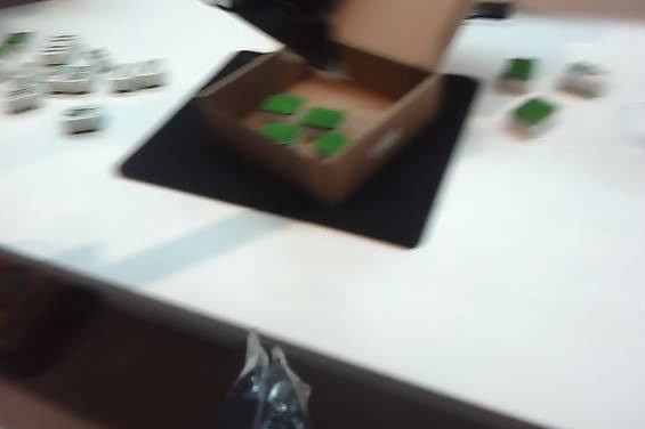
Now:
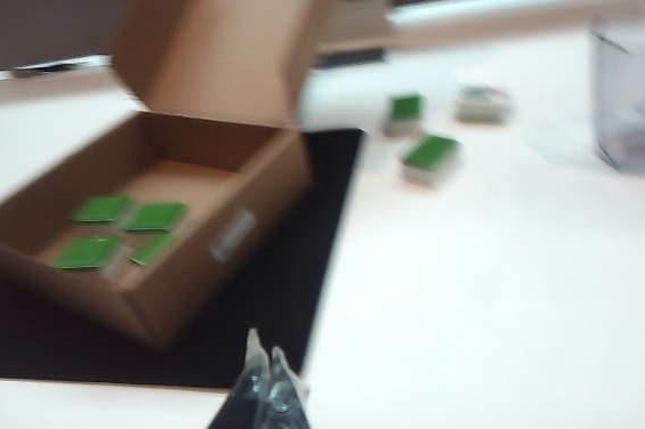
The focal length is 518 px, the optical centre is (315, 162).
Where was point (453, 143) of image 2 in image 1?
[552, 106]
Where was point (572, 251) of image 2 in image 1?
[619, 203]
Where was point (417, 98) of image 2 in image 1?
[530, 62]
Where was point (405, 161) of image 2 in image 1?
[511, 113]
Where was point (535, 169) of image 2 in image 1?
[611, 140]
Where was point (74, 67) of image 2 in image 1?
out of view
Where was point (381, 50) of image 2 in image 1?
[507, 8]
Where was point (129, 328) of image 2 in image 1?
[312, 188]
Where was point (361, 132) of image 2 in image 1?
[478, 82]
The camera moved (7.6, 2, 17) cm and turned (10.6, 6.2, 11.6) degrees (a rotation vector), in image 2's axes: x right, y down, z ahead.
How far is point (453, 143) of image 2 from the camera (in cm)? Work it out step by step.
Same point in image 1: (552, 106)
Lens distortion: small
Corrected for the turn = (552, 106) rotated by (-10.6, -6.2, -11.6) degrees = (480, 163)
Parallax in x = 480 − 453 = 27 px
Pixels from centre = 480 − 315 = 165 px
Depth = (focal length × move right − pixels from centre × move ahead) ÷ parallax = (518 × 7.6 − 165 × 17) ÷ 27 = (3936.8 − 2805) ÷ 27 = 1131.8 ÷ 27 = 41.9 cm
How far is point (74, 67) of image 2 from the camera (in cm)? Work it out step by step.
Same point in image 1: out of view, so can't triangulate
Depth ≈ 91.2 cm
